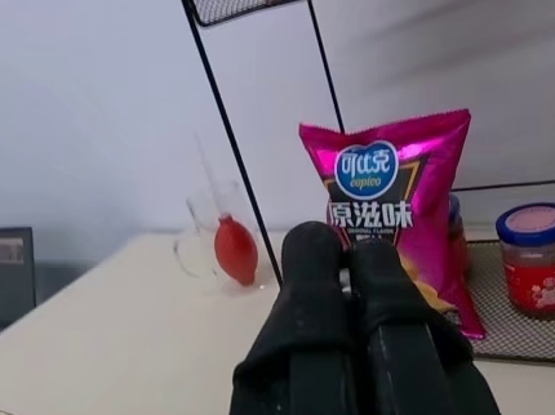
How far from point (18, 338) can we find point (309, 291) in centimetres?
73.3

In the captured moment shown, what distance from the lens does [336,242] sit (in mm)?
96

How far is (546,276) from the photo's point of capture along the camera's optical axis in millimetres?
390

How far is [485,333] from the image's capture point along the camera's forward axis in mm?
414

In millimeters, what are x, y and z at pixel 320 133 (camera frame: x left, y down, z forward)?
(-37, -64, 441)

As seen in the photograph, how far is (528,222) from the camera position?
40.2 cm

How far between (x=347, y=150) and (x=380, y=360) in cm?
36.9

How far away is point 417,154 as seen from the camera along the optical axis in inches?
15.45

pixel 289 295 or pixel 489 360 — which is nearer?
pixel 289 295

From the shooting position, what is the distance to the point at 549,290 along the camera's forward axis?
15.52 inches

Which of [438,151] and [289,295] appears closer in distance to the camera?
[289,295]

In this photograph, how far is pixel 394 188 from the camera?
394mm

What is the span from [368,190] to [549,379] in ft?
0.626

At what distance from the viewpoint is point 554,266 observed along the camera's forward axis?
1.267 feet

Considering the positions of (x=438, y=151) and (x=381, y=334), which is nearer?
(x=381, y=334)

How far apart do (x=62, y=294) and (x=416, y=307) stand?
807 mm

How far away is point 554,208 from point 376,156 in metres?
0.152

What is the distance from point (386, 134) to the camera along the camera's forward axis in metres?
0.412

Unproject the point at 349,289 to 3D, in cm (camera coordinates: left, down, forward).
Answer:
(-1.3, 1.5, 9.0)

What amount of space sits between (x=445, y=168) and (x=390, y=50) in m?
0.217

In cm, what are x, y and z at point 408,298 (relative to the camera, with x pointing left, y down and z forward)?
(-1.9, 1.3, 7.4)
